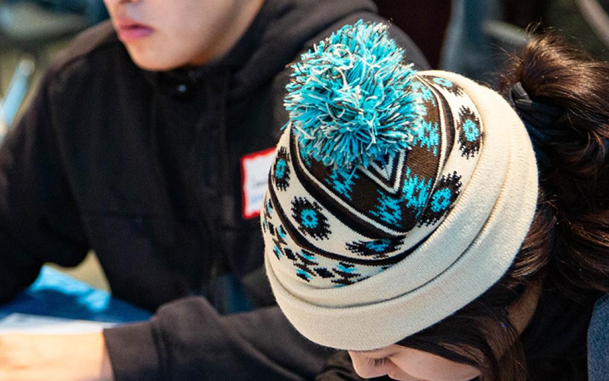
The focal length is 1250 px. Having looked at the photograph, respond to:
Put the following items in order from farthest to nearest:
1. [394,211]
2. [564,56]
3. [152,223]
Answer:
[152,223], [564,56], [394,211]

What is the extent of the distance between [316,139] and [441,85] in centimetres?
13

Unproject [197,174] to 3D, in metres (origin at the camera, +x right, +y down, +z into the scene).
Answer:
(-0.14, -0.02, 1.68)

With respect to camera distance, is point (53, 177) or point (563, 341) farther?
point (53, 177)

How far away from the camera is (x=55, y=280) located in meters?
1.93

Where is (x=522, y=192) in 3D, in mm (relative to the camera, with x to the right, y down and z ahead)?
(173, 2, 1006)

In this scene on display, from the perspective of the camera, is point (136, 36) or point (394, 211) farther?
point (136, 36)

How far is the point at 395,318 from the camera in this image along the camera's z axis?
3.27 ft

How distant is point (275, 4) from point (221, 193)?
0.26 meters

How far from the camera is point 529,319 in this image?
3.59 ft

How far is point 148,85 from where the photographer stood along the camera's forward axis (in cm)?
174

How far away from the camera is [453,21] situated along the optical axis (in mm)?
3498

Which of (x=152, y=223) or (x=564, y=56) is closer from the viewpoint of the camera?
(x=564, y=56)

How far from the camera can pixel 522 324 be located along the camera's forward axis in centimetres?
108

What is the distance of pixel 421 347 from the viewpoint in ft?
3.39

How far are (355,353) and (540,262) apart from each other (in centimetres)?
17

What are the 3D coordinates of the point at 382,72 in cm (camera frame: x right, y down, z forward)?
(6, -9, 93)

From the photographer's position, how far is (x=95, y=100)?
1.78 m

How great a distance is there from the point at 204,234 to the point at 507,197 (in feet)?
2.59

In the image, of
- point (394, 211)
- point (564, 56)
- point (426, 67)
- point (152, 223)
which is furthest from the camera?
point (152, 223)

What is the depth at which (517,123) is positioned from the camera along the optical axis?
104 cm

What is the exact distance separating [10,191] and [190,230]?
0.96ft

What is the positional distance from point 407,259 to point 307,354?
54 centimetres
